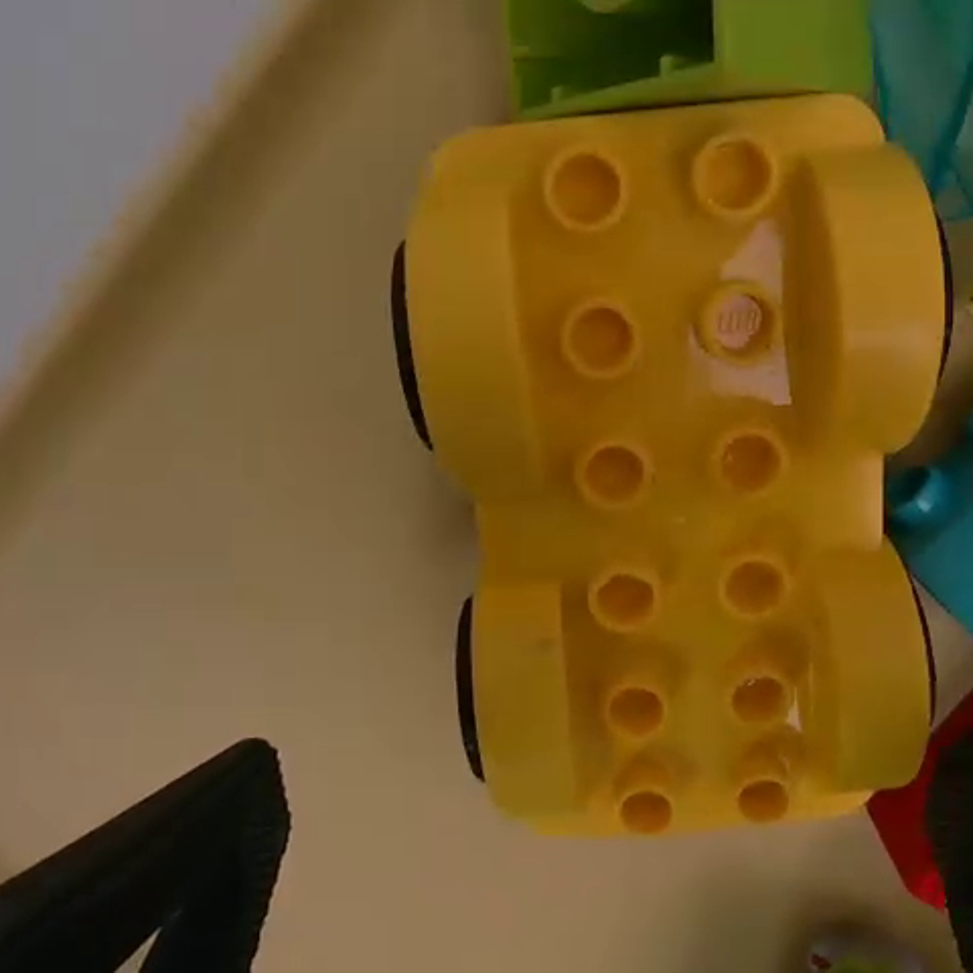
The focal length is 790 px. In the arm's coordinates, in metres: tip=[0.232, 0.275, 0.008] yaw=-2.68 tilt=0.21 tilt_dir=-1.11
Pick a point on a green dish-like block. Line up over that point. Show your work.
Green dish-like block: at (584, 55)
Going straight down, the gripper lands at: (609, 781)
Offset right in the image ≈ -0.002 m
Offset up in the image ≈ 0.083 m
Image right, in the arm's axes = (cos(yaw), sin(yaw)) = (cos(-2.68), sin(-2.68)) = (-0.895, -0.445)
Image up, in the arm's axes = (-sin(yaw), cos(yaw)) = (0.445, -0.895)
Move = offset right · image right + offset up · image up = -0.002 · (-0.895, -0.445) + 0.083 · (0.445, -0.895) = (0.039, -0.073) m
Target = tip + move = (0.232, 0.275) + (0.039, -0.073) = (0.271, 0.202) m
Length of the move = √(0.039² + (-0.073)²) = 0.083 m
Lined up before moving (within 0.02 m)? 0.083 ≥ 0.02, so no
